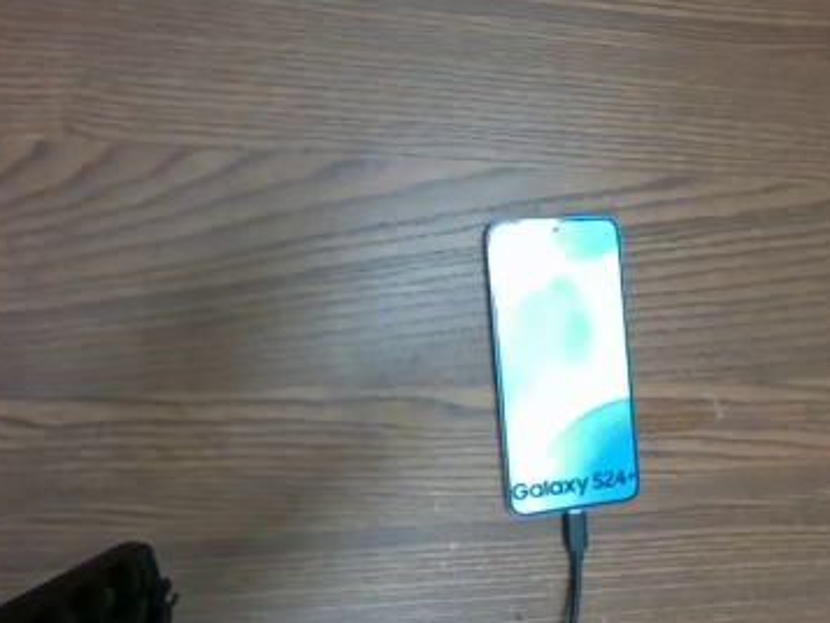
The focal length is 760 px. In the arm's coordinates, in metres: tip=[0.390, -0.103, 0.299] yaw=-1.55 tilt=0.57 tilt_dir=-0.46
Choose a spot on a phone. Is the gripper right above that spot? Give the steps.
Phone: pixel (566, 410)
Where the gripper would land: (356, 407)
Error right in the image ~ 0.111 m
Error up in the image ~ -0.001 m
Image right, in the arm's axes = (cos(yaw), sin(yaw)) = (cos(-1.55), sin(-1.55)) = (0.021, -1.000)
Image up, in the arm's axes = (-sin(yaw), cos(yaw)) = (1.000, 0.021)
Move = error right * image right + error up * image up = 0.111 * (0.021, -1.000) + (-0.001) * (1.000, 0.021) = (0.001, -0.111) m
Target = tip + move = (0.390, -0.103) + (0.001, -0.111) = (0.391, -0.214) m
Distance to move = sqrt(0.001**2 + (-0.111)**2) = 0.111 m
Lined up (within 0.02 m)? 0.111 >= 0.02, so no
